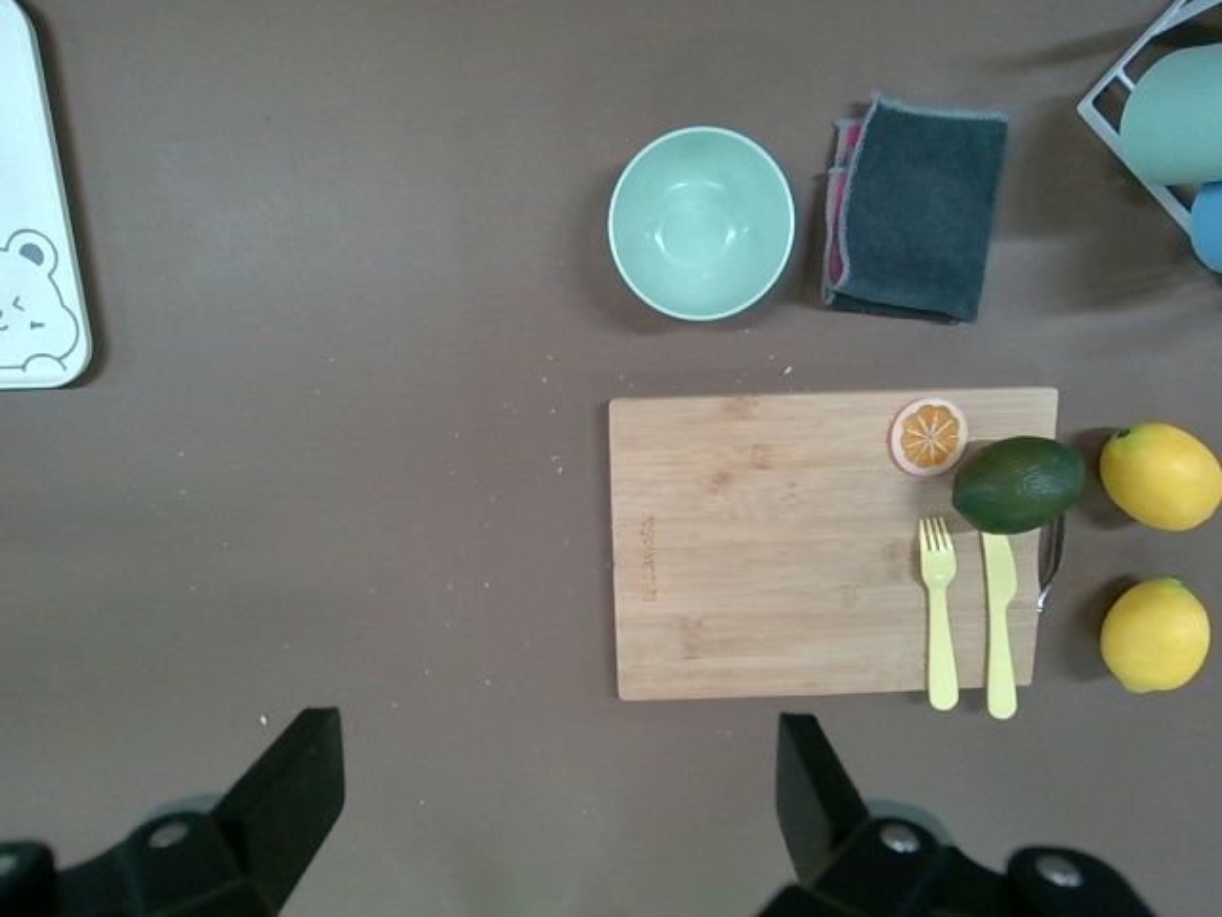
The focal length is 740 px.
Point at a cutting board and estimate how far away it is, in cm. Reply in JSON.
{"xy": [766, 514], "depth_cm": 55.1}
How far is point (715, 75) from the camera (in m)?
0.506
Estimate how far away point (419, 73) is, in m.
0.505
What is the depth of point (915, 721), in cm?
59.9
